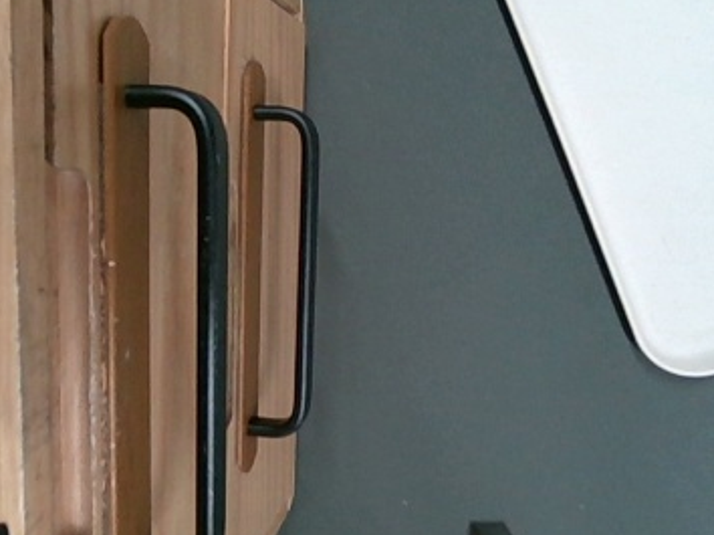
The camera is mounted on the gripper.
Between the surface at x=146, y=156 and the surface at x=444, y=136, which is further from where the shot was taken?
the surface at x=444, y=136
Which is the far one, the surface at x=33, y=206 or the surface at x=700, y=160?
the surface at x=700, y=160
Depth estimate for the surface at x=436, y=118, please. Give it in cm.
50 centimetres
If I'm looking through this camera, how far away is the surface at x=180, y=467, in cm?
30 centimetres
